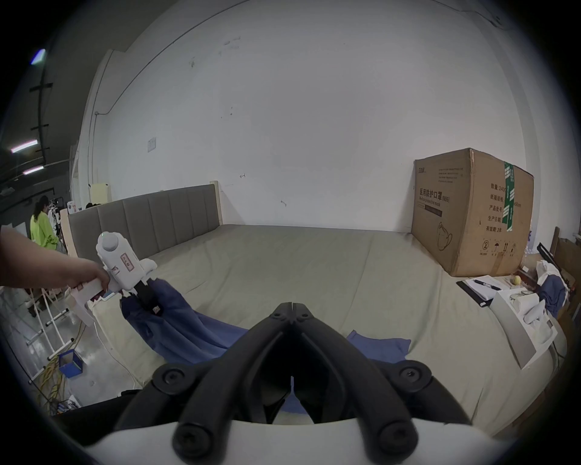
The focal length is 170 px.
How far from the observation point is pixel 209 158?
1321mm

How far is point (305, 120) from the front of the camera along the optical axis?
1022 millimetres

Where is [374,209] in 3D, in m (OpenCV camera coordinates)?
(0.572, -0.155, 1.072)

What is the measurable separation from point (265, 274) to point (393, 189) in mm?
969

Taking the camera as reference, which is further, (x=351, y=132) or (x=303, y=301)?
(x=351, y=132)

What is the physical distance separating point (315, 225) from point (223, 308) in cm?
91.7

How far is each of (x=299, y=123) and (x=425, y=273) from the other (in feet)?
3.763

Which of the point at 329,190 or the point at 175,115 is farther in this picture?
the point at 175,115

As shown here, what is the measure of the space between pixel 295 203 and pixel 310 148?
406mm

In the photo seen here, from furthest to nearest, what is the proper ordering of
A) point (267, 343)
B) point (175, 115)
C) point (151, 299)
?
point (175, 115) → point (151, 299) → point (267, 343)

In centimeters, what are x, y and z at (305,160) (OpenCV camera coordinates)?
(10.2, -49.3, 111.4)

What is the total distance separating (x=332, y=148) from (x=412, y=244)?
0.781m

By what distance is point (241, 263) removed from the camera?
0.697 m

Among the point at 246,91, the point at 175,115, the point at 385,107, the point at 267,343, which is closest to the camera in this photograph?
the point at 267,343

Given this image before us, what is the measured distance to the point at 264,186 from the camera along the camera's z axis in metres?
1.256

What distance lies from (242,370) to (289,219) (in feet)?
4.053

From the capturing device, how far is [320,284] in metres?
0.533

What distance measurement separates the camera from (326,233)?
1.060m

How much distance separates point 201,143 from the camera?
4.266ft

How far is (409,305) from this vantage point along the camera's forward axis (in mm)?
384

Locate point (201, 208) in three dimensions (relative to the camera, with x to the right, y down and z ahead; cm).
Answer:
(-67.4, -18.8, 119.4)

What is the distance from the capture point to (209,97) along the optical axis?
1.142 meters
